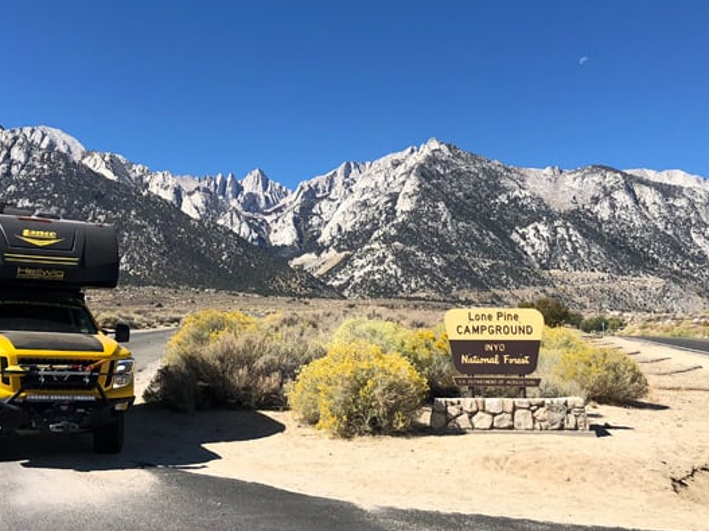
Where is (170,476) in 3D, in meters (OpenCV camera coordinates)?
(-2.25, 2.57, 7.80)

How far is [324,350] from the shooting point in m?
15.4

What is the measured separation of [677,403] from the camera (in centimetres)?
1538

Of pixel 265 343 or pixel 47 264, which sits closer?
pixel 47 264

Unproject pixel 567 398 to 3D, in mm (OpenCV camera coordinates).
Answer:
(3540, 2230, 11107)

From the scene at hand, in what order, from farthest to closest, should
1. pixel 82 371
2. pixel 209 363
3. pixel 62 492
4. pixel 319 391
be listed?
pixel 209 363, pixel 319 391, pixel 82 371, pixel 62 492

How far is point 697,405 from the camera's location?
1526cm

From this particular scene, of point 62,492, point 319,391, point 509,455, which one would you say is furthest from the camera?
point 319,391

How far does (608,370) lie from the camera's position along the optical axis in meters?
14.9

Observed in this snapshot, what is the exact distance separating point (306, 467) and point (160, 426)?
12.1ft

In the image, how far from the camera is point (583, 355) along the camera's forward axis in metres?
14.9

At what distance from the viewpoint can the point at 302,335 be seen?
20969 millimetres

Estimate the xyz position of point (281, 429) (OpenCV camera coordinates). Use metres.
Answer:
(-1.29, 2.90, 11.45)

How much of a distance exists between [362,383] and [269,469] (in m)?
2.67

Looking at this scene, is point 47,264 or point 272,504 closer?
point 272,504

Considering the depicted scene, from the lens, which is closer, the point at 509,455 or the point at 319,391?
the point at 509,455

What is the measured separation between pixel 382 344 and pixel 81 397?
8.08 metres

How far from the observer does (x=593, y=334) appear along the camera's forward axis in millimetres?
46857

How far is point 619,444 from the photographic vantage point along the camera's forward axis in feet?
33.8

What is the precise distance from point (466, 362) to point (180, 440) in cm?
514

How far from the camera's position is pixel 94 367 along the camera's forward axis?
26.3 feet

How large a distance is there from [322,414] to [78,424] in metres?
4.23

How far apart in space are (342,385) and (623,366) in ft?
24.9
